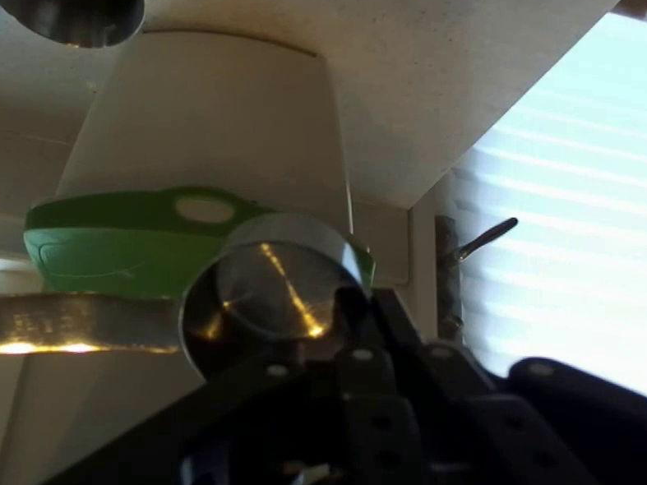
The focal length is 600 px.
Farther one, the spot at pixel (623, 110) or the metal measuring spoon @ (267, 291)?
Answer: the spot at pixel (623, 110)
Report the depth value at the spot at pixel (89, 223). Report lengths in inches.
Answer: 16.9 in
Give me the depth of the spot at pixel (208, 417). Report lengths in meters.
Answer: 0.101 m
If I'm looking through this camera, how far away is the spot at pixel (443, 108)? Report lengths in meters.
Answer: 0.627 m
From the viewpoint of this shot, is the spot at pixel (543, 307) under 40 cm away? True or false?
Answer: false
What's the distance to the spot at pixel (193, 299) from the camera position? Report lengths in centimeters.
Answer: 16.8 cm
